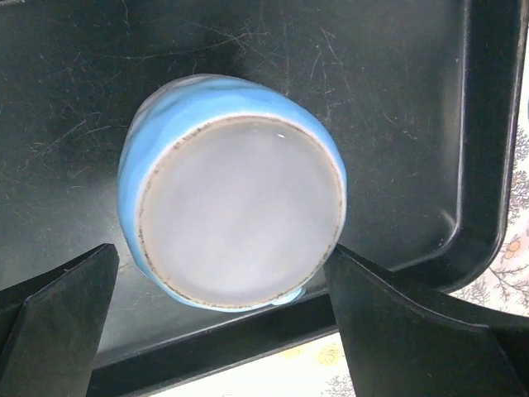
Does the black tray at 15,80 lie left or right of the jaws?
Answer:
left
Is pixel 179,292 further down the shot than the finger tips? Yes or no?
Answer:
yes
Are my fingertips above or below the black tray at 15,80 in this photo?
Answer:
below
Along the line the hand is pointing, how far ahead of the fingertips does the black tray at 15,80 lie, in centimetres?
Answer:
7.0
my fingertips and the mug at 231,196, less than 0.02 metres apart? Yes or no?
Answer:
no
